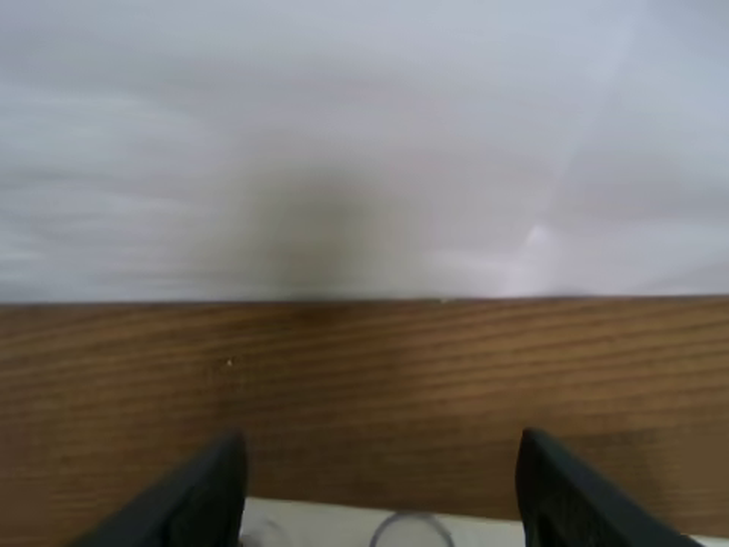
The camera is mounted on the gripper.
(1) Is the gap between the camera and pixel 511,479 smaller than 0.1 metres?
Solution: No.
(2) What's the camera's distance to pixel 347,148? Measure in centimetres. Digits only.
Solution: 20.2
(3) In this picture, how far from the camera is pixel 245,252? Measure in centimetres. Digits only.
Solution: 25.1
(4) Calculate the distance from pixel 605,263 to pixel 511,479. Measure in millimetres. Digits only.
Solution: 126
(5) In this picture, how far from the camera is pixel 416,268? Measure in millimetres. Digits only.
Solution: 264
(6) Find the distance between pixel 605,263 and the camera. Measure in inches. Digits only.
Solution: 10.4
